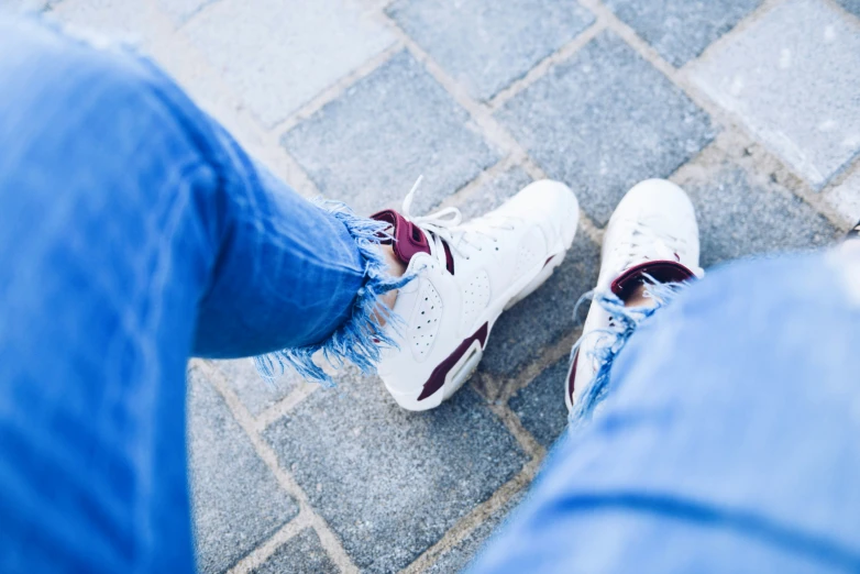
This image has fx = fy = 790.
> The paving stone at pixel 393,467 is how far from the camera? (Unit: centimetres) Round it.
81
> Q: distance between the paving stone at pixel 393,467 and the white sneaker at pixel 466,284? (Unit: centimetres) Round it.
21
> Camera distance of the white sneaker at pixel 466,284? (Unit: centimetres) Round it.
76
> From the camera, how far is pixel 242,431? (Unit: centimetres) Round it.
84
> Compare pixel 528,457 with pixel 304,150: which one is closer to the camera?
pixel 528,457
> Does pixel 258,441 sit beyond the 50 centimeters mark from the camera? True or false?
True
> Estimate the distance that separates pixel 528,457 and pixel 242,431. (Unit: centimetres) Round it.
30
